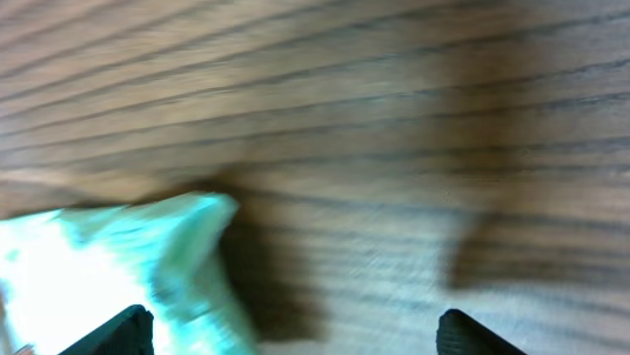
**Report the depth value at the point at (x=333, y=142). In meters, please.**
Close to 0.099m.

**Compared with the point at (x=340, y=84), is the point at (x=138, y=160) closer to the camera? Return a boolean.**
false

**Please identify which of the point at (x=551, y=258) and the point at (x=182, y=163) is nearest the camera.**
The point at (x=551, y=258) is closer.

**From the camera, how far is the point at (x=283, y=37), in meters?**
Close to 0.093m.

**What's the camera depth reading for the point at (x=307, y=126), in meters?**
About 0.099m.

